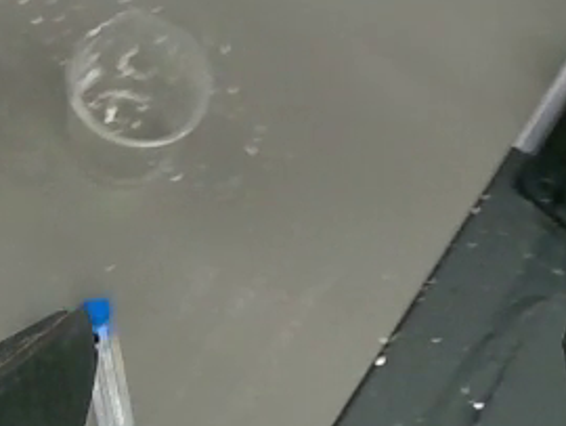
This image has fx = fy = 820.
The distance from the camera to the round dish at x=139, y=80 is 41.3 cm.
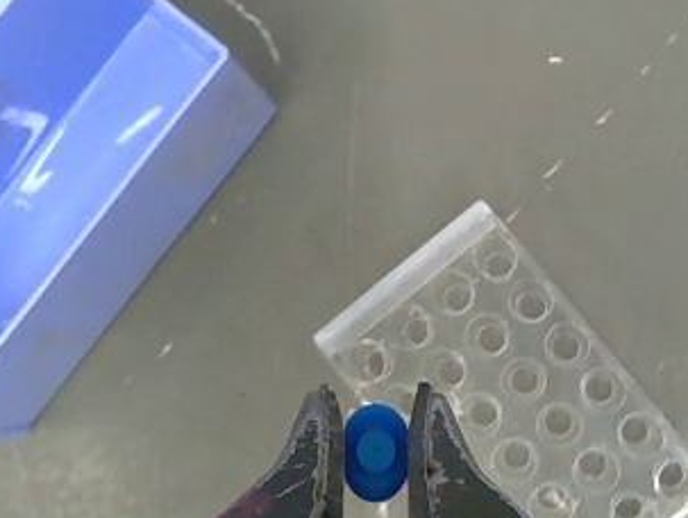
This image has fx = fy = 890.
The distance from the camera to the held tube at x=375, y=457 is 11.6 cm.
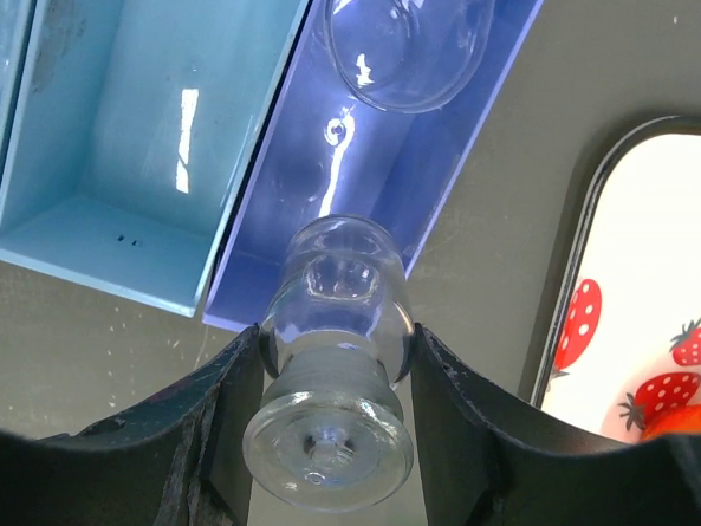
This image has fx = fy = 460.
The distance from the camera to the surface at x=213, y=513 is 8.1 cm.
